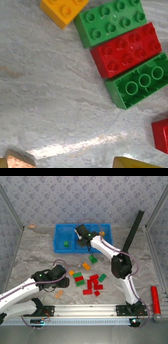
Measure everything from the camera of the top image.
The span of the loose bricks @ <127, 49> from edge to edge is 3.2cm.
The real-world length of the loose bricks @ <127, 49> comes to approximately 6.6cm.
